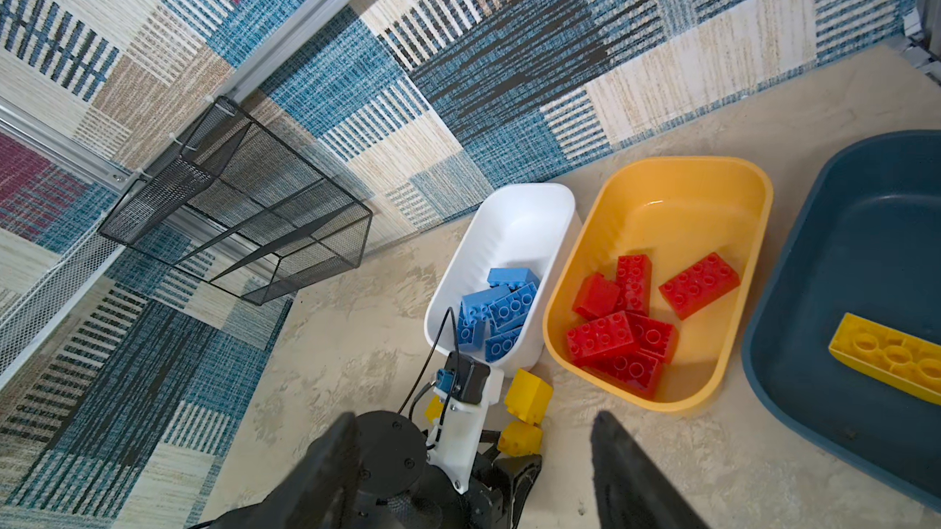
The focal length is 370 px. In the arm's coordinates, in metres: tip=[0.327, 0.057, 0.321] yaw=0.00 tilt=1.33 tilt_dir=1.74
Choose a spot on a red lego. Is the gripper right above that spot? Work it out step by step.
Red lego: at (707, 278)
Where the gripper would land: below the image
Offset right in the image ≈ 0.089 m
Offset up in the image ≈ 0.188 m
Image right, in the arm's axes = (cos(yaw), sin(yaw)) = (cos(0.00), sin(0.00)) = (1.000, 0.000)
Image up, in the arm's axes = (-sin(yaw), cos(yaw)) = (0.000, 1.000)
Move = offset right × image right + offset up × image up = 0.089 × (1.000, 0.000) + 0.188 × (0.000, 1.000) = (0.089, 0.188) m
Target = tip + move = (0.327, 0.057) + (0.089, 0.188) = (0.416, 0.245) m
Distance to move = √(0.089² + 0.188²) = 0.208 m
Lined up (within 0.02 m)? 0.208 ≥ 0.02, so no
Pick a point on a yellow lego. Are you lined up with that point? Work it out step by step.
Yellow lego: at (522, 436)
Where the gripper would land: below the image
Offset right in the image ≈ -0.127 m
Offset up in the image ≈ 0.096 m
Image right, in the arm's axes = (cos(yaw), sin(yaw)) = (cos(0.00), sin(0.00)) = (1.000, 0.000)
Image up, in the arm's axes = (-sin(yaw), cos(yaw)) = (0.000, 1.000)
Move = offset right × image right + offset up × image up = -0.127 × (1.000, 0.000) + 0.096 × (0.000, 1.000) = (-0.127, 0.096) m
Target = tip + move = (0.327, 0.057) + (-0.127, 0.096) = (0.200, 0.153) m
Distance to move = √((-0.127)² + 0.096²) = 0.159 m
Lined up (within 0.02 m)? 0.159 ≥ 0.02, so no
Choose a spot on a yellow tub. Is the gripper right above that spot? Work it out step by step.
Yellow tub: at (675, 208)
Where the gripper would land: below the image
Offset right in the image ≈ 0.096 m
Offset up in the image ≈ 0.294 m
Image right, in the arm's axes = (cos(yaw), sin(yaw)) = (cos(0.00), sin(0.00)) = (1.000, 0.000)
Image up, in the arm's axes = (-sin(yaw), cos(yaw)) = (0.000, 1.000)
Move = offset right × image right + offset up × image up = 0.096 × (1.000, 0.000) + 0.294 × (0.000, 1.000) = (0.096, 0.294) m
Target = tip + move = (0.327, 0.057) + (0.096, 0.294) = (0.423, 0.351) m
Distance to move = √(0.096² + 0.294²) = 0.309 m
Lined up (within 0.02 m)? 0.309 ≥ 0.02, so no
